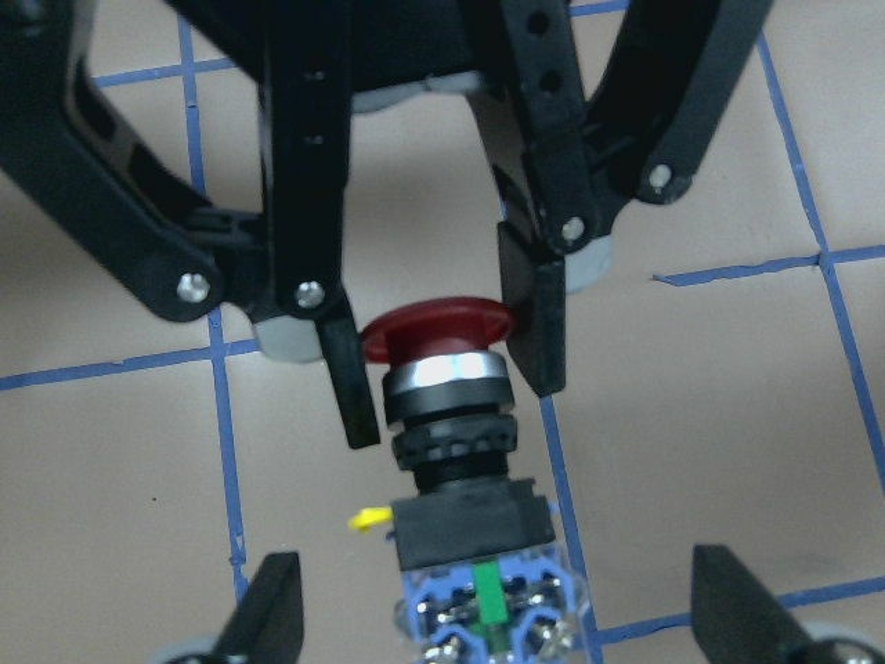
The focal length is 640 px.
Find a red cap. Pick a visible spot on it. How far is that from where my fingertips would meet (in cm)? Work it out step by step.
Where the fingertips would meet: at (492, 563), depth ≈ 16.0 cm
Red cap: at (436, 325), depth ≈ 14.0 cm
Ahead = object depth - fingertip depth = 14.0 - 16.0 = -2.0 cm
Right of the fingertips ≈ -1.4 cm
Down from the fingertips ≈ -5.9 cm
Straight-line distance = sqrt(ahead^2 + right^2 + down^2) = sqrt((-2.0)^2 + (-1.4)^2 + (-5.9)^2) = 6.4 cm
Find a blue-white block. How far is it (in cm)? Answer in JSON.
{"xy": [487, 605], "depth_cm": 12.5}
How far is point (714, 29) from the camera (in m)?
0.11
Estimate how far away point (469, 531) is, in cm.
12.9
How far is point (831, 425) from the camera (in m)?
0.48
